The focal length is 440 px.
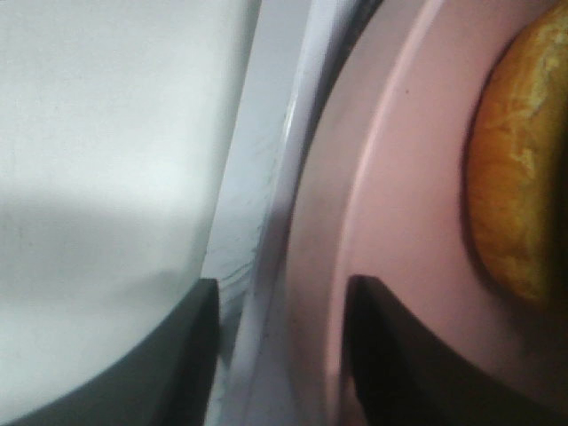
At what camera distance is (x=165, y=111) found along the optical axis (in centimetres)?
14.0

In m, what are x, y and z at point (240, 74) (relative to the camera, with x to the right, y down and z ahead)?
(-0.015, -0.042, 0.152)

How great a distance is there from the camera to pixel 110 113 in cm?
13.1

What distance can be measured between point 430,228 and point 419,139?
29 mm

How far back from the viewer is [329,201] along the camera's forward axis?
0.081 meters

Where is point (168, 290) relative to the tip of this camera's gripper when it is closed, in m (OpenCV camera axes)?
(-0.039, 0.000, 0.028)

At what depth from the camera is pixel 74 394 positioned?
0.067 metres

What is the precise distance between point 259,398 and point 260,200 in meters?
0.053

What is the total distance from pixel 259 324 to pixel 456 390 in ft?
0.171

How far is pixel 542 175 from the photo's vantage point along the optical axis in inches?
4.80

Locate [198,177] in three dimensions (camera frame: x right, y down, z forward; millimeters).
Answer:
(-29, -6, 149)

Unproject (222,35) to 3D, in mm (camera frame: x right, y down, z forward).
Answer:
(-20, -53, 147)

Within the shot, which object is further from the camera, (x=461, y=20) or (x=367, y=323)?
(x=461, y=20)

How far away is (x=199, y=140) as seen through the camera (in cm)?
14.8

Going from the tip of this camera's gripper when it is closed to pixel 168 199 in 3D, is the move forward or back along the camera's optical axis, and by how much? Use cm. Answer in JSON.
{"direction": "forward", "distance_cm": 2.4}

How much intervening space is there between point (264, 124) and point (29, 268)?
3.02 inches

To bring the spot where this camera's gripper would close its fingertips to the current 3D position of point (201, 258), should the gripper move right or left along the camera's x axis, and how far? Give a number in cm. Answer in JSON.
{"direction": "left", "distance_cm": 2.9}

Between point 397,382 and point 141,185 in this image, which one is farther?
point 141,185

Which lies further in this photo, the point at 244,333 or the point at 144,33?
the point at 144,33

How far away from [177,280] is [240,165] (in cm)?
5.2

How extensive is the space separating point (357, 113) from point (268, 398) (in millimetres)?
82

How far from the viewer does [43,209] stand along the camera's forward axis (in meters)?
0.124

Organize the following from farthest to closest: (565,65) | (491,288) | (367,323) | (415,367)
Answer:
(491,288) → (565,65) → (367,323) → (415,367)

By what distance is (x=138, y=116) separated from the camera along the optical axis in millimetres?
136

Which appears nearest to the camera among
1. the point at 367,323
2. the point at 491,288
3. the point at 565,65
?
the point at 367,323

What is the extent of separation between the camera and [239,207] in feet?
0.389

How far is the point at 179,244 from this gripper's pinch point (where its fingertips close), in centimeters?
4.8
